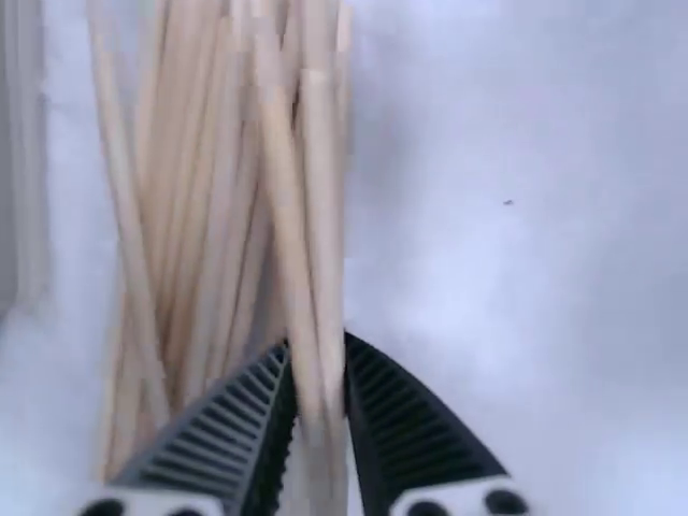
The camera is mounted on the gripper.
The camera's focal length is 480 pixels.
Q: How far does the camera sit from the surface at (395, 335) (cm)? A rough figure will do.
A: 15 centimetres
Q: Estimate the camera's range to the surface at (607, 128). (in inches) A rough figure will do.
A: 5 inches
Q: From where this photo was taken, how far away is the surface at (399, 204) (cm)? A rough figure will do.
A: 13 centimetres
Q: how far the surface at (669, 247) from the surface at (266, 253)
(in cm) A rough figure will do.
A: 11 centimetres
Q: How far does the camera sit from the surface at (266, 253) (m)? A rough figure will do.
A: 0.14 metres
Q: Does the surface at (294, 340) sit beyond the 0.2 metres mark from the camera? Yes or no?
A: No
